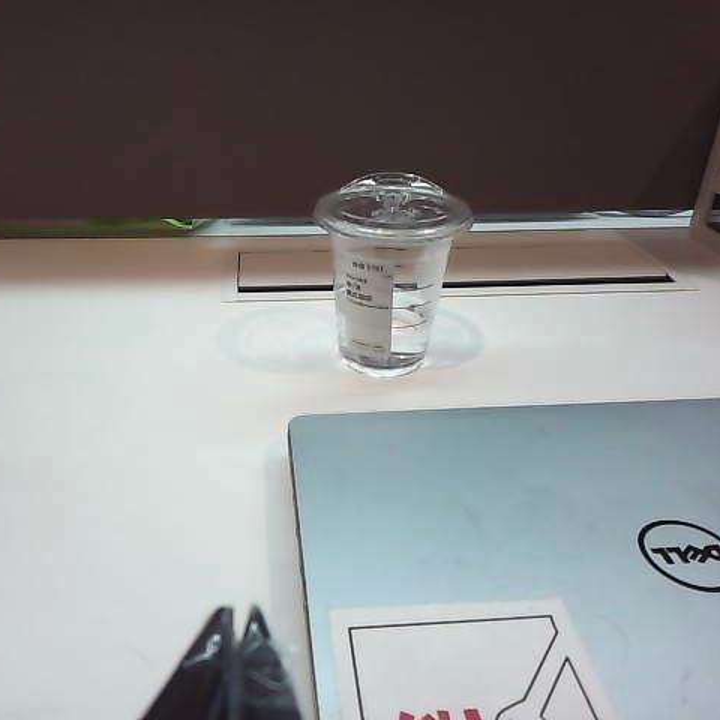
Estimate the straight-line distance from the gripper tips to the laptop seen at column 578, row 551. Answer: 9.1 in
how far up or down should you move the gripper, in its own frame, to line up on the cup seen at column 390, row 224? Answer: 1.6 in down
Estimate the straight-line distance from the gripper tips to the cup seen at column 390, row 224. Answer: 12.8 in
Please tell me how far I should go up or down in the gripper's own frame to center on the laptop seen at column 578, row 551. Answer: 5.0 in down
